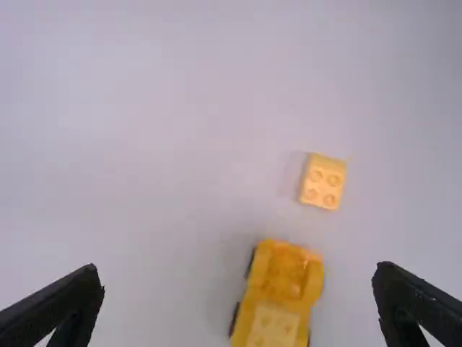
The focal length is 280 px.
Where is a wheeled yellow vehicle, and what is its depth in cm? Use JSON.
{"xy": [281, 285], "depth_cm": 20.6}
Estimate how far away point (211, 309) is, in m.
0.23
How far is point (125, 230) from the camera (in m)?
0.24
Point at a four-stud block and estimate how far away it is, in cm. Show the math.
Pixel: (323, 181)
Edges: (316, 206), (327, 156)
Apparent span = sqrt((327 - 316)^2 + (206 - 156)^2) = 51 px
Actual span: about 4.2 cm
Distance = focal length * actual span / apparent span = 280 * 4.2 / 51 = 23.1 cm
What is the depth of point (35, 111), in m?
0.26
